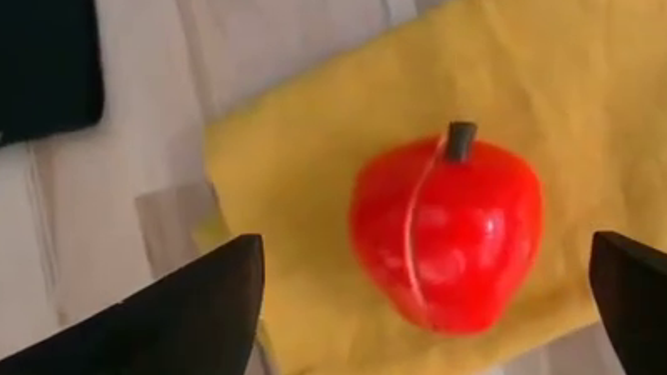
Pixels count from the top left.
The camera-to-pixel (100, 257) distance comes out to 240 mm.
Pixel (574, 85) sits 174 mm from the camera.
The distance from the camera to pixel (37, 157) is 246 mm.
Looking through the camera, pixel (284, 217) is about 199 mm away.
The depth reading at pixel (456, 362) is 189 mm.
